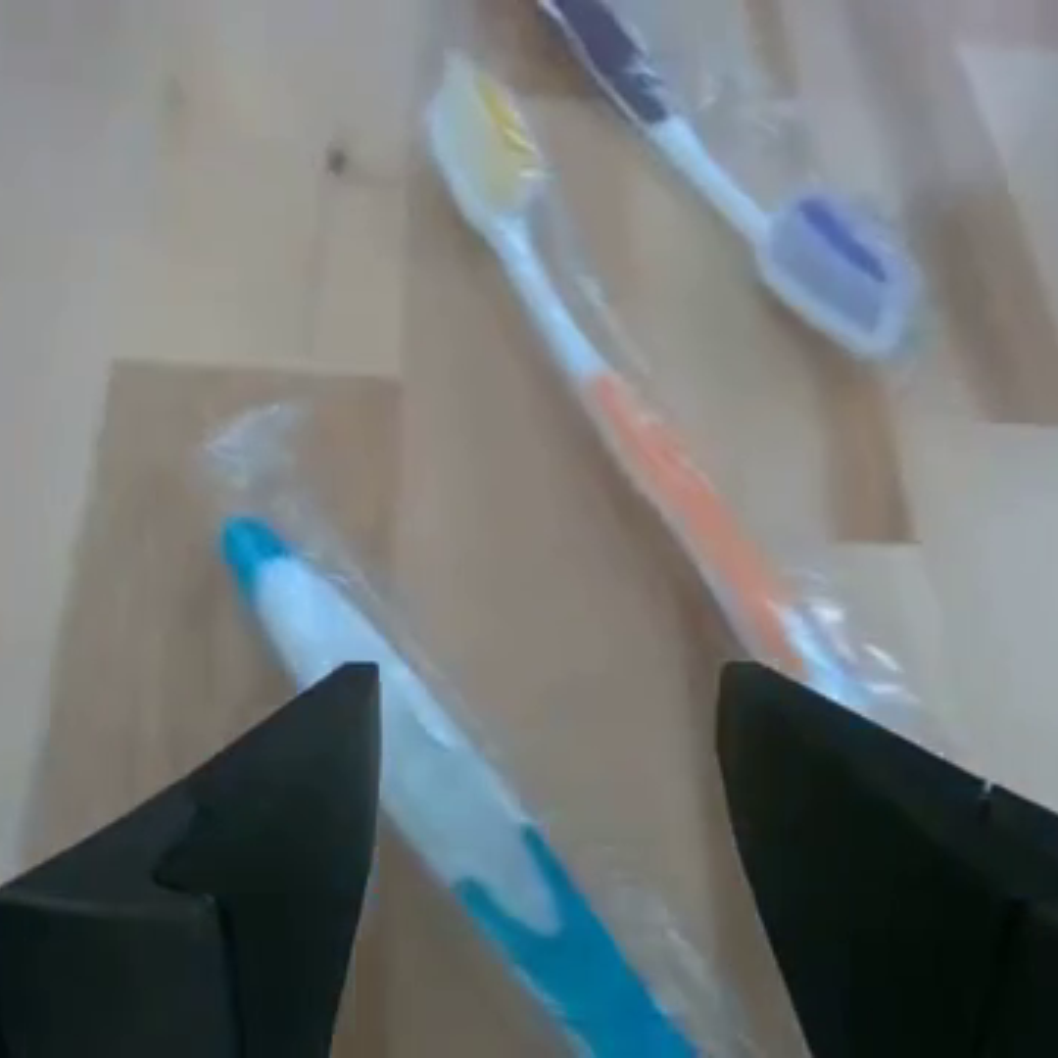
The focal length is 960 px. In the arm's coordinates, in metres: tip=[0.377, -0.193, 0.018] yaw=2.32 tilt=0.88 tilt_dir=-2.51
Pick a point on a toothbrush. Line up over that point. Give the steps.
Toothbrush: at (456, 812)
Going straight down, the gripper lands at: (527, 768)
Error right in the picture ≈ -0.010 m
Error up in the picture ≈ -0.007 m
Picture right, in the arm's axes = (cos(yaw), sin(yaw)) = (cos(2.32), sin(2.32)) = (-0.681, 0.732)
Picture up, in the arm's axes = (-sin(yaw), cos(yaw)) = (-0.732, -0.681)
Move = error right × picture right + error up × picture up = -0.010 × (-0.681, 0.732) + (-0.007) × (-0.732, -0.681) = (0.012, -0.003) m
Target = tip + move = (0.377, -0.193) + (0.012, -0.003) = (0.389, -0.196) m
Length of the move = √(0.012² + (-0.003)²) = 0.012 m
Lined up before moving (within 0.02 m)? 0.012 < 0.02, so yes
